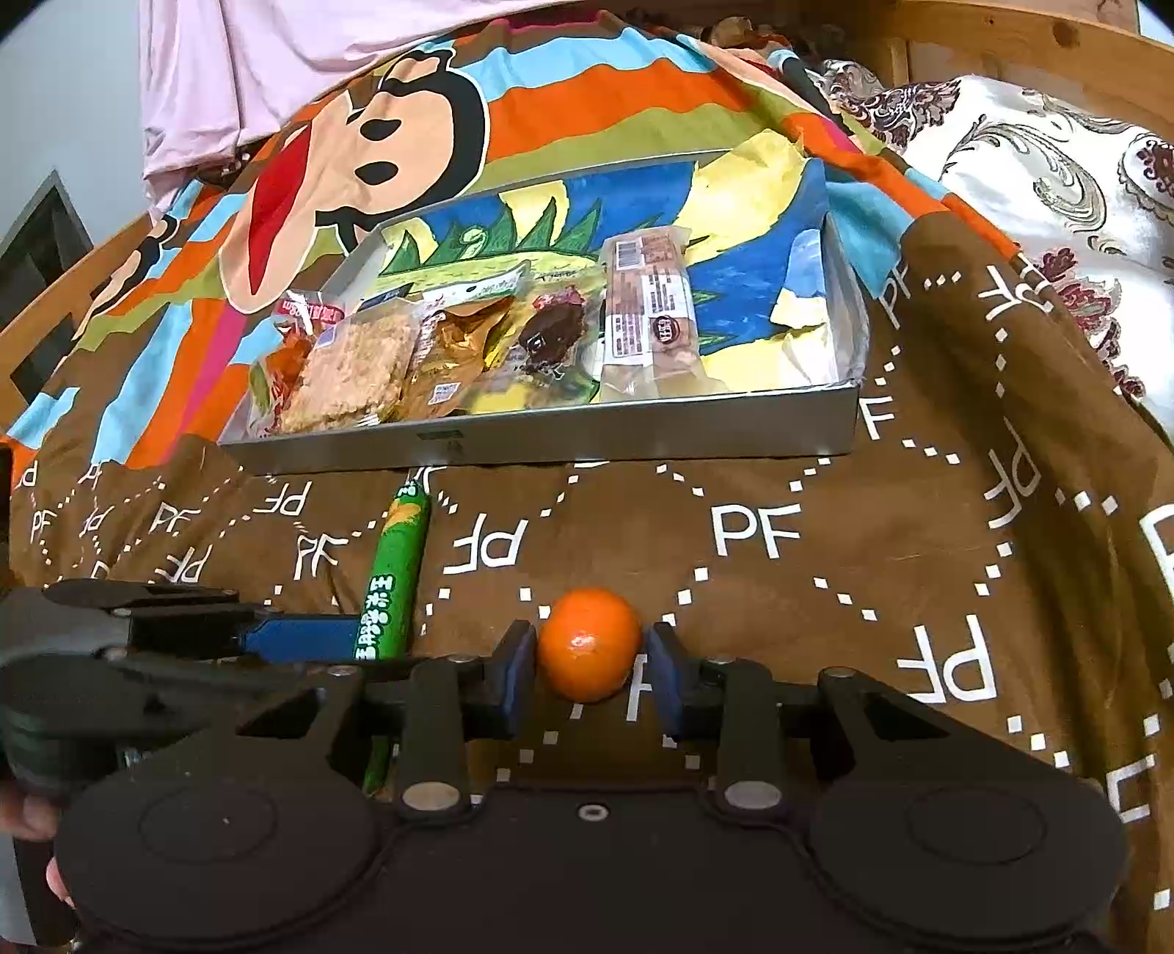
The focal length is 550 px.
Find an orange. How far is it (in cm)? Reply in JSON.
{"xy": [589, 643], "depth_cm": 13.3}
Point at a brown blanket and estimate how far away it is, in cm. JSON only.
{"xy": [844, 588], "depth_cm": 15.6}
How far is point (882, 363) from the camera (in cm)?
21.0
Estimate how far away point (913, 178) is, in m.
0.234
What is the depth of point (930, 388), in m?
0.184
